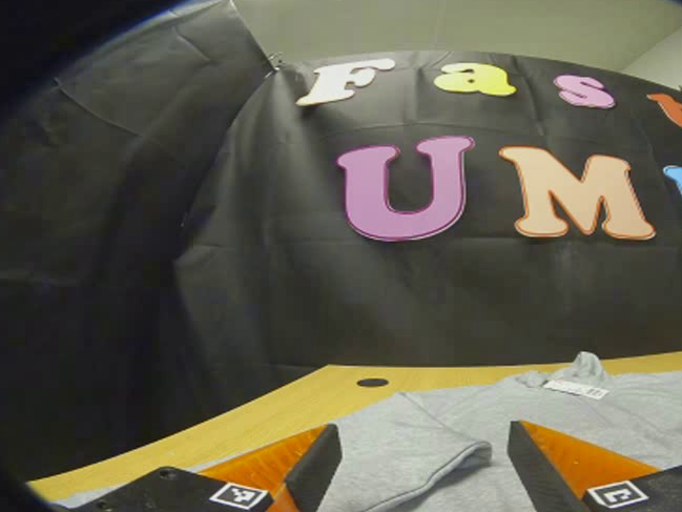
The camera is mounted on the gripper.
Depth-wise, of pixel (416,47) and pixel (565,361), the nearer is pixel (565,361).
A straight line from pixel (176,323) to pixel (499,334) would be 76 centimetres long.
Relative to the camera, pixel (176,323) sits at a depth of 76 centimetres.
